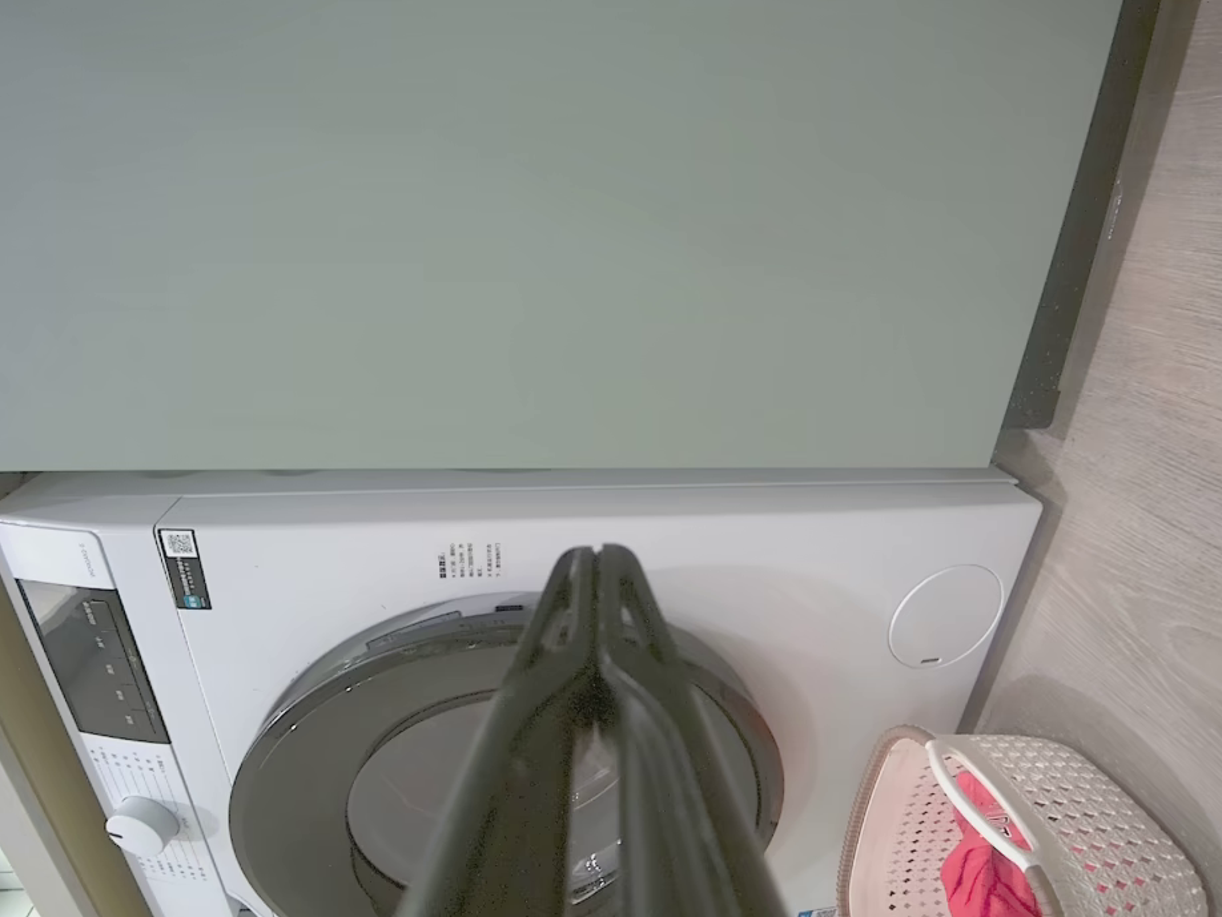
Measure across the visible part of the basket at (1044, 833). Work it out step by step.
Physical span ≈ 26.8 cm
Edge pixels: (848, 833), (1165, 833)
Span in the image = 1165 − 848 = 317 px
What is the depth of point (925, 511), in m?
0.556
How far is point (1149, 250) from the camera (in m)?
0.503
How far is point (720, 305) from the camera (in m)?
0.470
